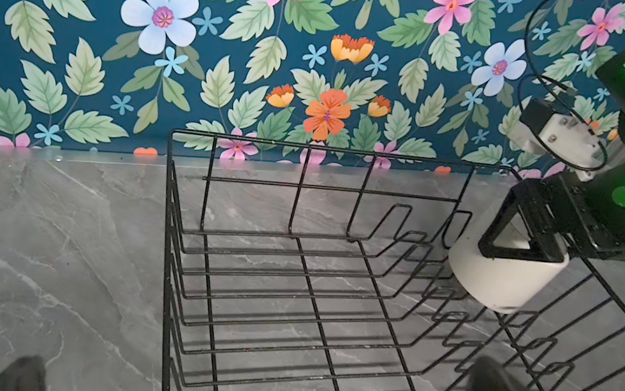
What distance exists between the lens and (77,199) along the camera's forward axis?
470mm

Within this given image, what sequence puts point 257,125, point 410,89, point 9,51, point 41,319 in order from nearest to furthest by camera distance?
point 41,319
point 9,51
point 257,125
point 410,89

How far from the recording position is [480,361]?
99mm

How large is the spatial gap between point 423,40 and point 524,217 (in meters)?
0.289

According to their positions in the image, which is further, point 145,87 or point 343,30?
point 343,30

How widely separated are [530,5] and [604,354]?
42.3cm

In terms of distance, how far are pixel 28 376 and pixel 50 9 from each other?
0.458 meters

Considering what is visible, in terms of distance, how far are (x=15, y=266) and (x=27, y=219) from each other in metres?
0.057

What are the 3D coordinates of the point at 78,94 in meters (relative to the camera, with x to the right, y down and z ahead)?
(-0.293, -0.117, 0.489)

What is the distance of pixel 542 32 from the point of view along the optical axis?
2.115ft

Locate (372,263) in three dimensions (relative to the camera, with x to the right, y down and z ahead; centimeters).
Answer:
(6.9, 7.6, 56.2)

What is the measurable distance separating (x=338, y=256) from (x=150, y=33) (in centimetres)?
34.2

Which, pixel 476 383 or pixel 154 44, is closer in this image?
pixel 476 383

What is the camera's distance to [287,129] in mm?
626

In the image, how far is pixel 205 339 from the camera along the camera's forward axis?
0.420 m

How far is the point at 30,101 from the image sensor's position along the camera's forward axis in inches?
18.73

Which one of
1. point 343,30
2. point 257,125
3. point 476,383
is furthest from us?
point 257,125

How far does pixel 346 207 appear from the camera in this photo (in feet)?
2.025

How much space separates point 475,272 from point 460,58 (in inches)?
12.14

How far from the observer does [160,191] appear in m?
0.520

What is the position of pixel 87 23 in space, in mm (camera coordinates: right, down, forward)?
(-256, -182, 437)

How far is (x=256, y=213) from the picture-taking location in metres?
0.551

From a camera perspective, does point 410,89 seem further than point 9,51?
Yes
